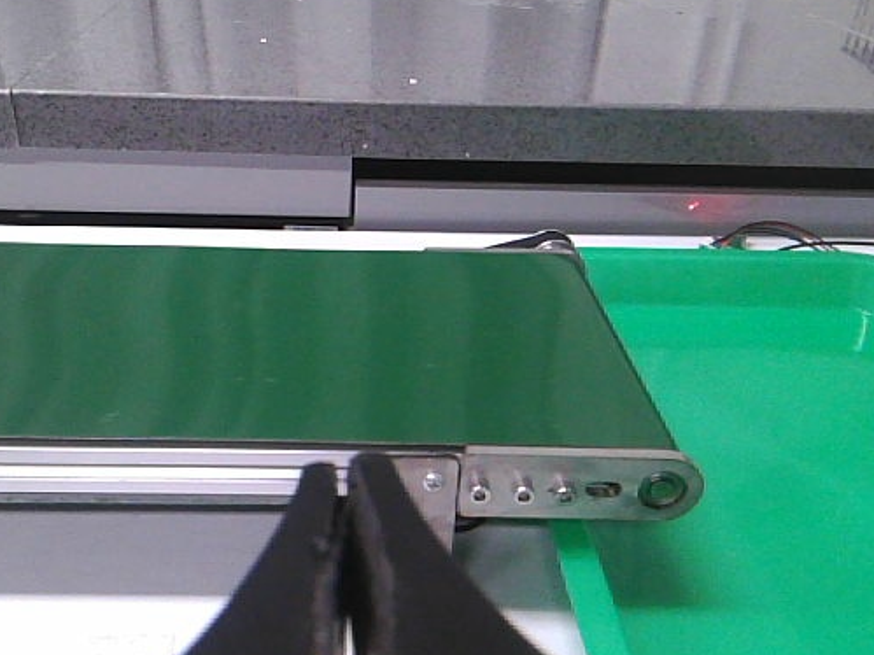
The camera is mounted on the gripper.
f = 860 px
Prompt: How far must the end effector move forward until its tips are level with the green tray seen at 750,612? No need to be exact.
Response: ~16cm

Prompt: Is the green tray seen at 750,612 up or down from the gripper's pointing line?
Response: down

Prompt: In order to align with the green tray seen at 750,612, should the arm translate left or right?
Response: right

